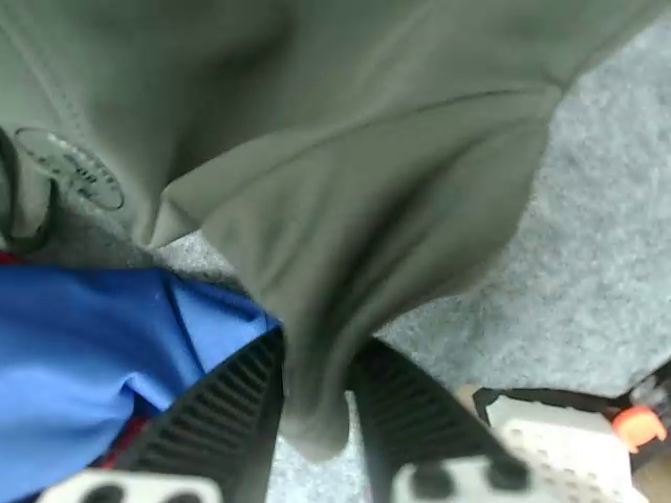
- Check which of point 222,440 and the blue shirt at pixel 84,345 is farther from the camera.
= blue shirt at pixel 84,345
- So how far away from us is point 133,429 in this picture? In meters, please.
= 0.171
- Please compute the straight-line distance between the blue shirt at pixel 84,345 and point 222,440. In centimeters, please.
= 8.7
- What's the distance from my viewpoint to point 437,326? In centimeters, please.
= 20.2
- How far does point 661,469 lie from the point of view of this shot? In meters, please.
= 0.223
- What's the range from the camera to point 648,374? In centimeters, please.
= 20.9
